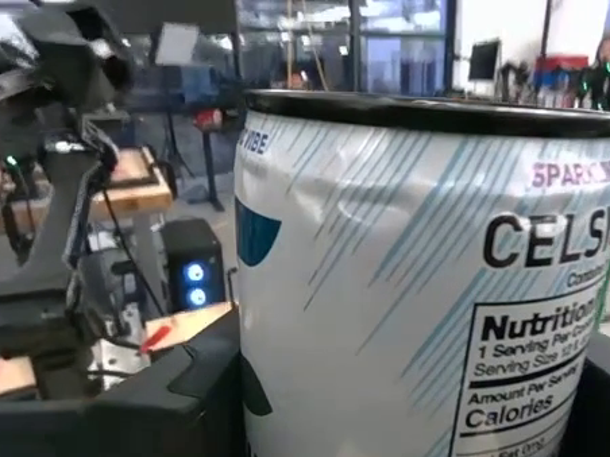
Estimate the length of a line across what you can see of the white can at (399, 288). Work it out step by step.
True size ≈ 5.7 cm
Opposite edges: (239, 288), (598, 288)
Size in pixels = 598 - 239 = 359 px
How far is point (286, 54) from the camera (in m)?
4.35
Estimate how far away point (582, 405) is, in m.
0.08
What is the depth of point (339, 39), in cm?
453.2
